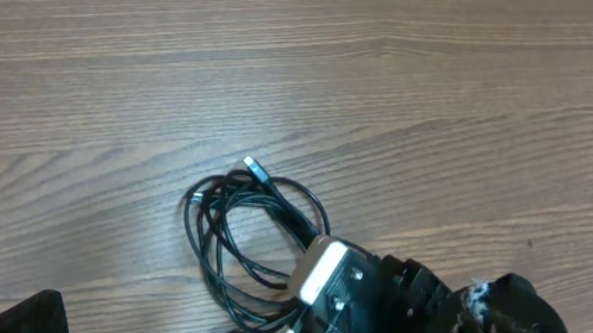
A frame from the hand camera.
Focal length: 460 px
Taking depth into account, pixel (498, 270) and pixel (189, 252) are 34.3 cm apart.
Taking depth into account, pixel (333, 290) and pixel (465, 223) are 30.8 cm apart.
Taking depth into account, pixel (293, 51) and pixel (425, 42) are 16.8 cm apart.
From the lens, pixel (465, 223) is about 52.1 cm away.
